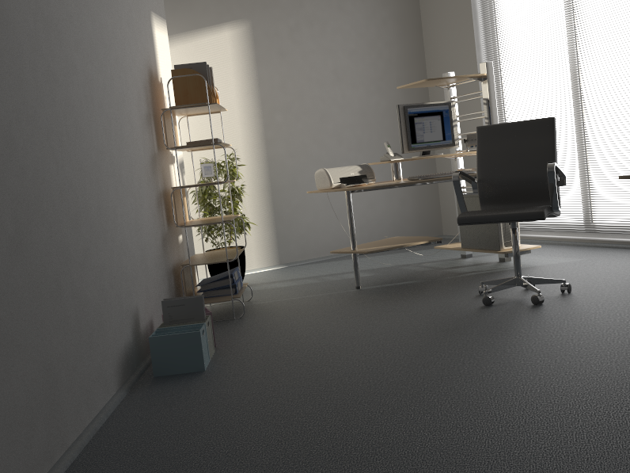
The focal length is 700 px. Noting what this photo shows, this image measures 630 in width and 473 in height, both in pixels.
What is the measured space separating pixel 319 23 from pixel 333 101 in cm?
77

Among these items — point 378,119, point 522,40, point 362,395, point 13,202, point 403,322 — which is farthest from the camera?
point 378,119

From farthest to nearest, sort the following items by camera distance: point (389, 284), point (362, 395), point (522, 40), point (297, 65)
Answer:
1. point (297, 65)
2. point (522, 40)
3. point (389, 284)
4. point (362, 395)

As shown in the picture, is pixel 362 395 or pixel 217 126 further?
pixel 217 126

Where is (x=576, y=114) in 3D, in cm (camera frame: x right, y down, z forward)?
(223, -104, 592)

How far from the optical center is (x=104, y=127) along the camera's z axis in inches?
131

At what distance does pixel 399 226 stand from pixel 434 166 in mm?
772

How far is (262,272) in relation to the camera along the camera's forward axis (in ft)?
21.2

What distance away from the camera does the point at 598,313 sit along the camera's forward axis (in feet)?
11.8

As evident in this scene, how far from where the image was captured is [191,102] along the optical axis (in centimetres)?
455

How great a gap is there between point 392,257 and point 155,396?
371cm

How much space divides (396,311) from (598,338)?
1.30 meters

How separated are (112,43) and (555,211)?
102 inches

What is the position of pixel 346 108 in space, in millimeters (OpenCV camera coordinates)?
(312, -1270, 6948)

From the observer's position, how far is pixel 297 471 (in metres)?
2.14

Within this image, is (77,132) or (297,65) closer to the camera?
(77,132)

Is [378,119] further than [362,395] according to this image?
Yes

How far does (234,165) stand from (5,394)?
4520mm

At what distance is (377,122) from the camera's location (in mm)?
7120

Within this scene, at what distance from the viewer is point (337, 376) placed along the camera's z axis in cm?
304

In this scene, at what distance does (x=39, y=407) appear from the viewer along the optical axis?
2.28 meters

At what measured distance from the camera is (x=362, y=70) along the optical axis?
7.02 m

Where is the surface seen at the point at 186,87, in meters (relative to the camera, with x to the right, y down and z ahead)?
(-0.84, -0.97, 4.55)
